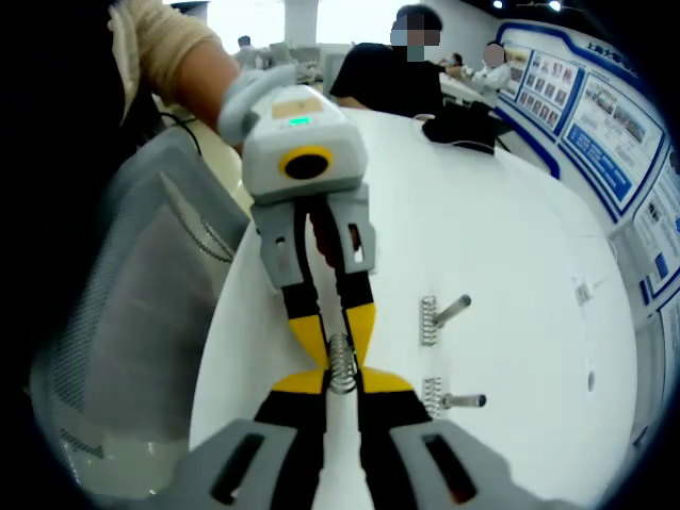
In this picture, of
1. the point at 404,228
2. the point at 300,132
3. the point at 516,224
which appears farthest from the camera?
the point at 516,224

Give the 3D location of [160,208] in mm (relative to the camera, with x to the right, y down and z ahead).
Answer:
(-199, -54, 186)

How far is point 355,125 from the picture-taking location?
0.325ft

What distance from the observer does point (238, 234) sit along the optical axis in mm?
271

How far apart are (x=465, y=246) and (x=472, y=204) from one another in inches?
4.28

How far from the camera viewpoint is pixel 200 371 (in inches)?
6.68

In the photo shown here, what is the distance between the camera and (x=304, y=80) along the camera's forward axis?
74.37 inches

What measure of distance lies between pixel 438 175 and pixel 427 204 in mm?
103

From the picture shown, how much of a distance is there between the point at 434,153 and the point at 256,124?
43.5 cm

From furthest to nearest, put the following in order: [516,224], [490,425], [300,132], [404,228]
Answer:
[516,224]
[404,228]
[490,425]
[300,132]

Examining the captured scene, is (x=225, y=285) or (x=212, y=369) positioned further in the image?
(x=225, y=285)

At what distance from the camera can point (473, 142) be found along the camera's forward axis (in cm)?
45.7

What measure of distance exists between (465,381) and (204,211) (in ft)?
1.13

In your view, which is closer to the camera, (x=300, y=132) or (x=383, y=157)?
(x=300, y=132)

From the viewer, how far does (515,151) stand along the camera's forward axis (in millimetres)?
2151

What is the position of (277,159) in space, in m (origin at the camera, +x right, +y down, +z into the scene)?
(-0.031, -0.047, 0.100)

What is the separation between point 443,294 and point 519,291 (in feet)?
0.45

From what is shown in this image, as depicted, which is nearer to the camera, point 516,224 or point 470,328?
point 470,328

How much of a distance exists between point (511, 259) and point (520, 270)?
0.03m

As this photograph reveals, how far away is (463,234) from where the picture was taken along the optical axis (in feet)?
0.95

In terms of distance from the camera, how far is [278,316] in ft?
0.69

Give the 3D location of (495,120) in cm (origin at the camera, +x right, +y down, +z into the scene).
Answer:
(37.3, -33.2, 37.6)

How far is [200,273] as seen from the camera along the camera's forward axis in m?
0.26
